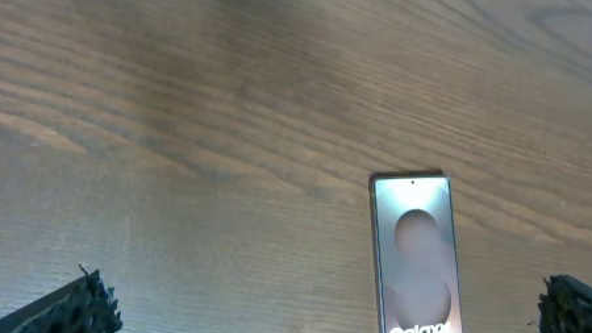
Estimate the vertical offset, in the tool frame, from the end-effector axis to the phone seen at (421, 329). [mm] 214 millimeters down
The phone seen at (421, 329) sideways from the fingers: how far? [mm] 86 millimeters to the right
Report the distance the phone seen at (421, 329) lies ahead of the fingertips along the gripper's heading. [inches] 7 inches
